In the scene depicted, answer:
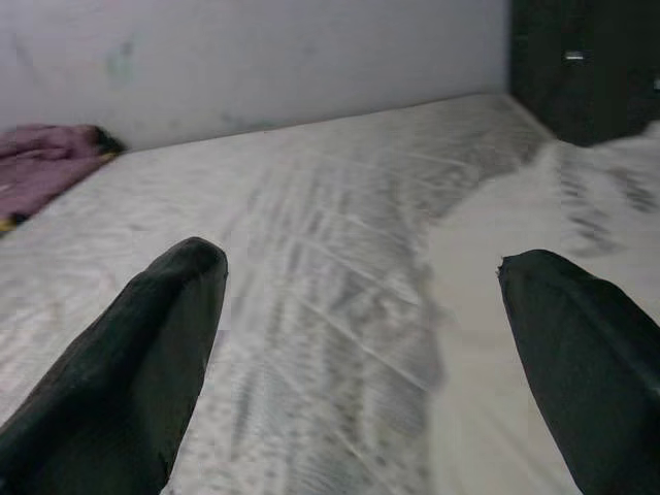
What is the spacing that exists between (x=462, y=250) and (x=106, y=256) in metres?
0.70

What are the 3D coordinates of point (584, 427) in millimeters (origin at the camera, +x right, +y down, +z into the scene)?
(44, 32, 73)

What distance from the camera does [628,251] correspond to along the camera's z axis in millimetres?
294

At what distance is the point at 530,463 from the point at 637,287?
131 mm

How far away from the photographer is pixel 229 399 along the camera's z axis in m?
0.48

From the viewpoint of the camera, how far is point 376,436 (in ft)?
1.34

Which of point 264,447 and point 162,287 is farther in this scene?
point 264,447

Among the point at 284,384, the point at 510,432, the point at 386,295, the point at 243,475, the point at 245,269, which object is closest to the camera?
the point at 510,432

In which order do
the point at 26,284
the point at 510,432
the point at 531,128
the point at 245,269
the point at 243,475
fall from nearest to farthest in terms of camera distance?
1. the point at 510,432
2. the point at 243,475
3. the point at 245,269
4. the point at 26,284
5. the point at 531,128

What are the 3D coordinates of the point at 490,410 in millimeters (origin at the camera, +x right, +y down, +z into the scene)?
(107, 111, 279)

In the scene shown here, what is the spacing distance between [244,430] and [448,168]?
2.100ft

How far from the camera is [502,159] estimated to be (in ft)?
2.76

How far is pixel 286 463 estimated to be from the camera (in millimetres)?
402

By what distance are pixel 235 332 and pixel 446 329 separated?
1.005 ft

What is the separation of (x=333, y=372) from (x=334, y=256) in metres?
0.23

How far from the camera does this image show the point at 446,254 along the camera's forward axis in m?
0.48

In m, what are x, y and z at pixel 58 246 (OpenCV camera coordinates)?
(-0.597, 0.007, 0.924)

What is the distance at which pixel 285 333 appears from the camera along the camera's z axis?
552 mm

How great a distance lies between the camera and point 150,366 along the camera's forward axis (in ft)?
0.20

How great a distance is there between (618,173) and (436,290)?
0.20 meters

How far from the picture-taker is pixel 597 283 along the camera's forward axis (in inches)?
3.05

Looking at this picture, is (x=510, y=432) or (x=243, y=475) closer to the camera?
(x=510, y=432)

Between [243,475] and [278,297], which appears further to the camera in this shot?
[278,297]
